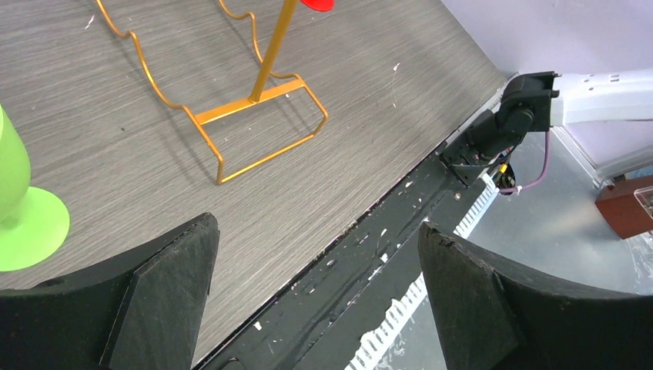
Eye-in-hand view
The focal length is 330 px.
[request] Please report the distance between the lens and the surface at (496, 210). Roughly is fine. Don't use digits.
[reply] fifty-five centimetres
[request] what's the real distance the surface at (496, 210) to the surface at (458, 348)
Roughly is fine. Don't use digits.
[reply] fifty-one centimetres
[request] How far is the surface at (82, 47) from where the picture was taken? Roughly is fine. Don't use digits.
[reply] thirty-seven centimetres
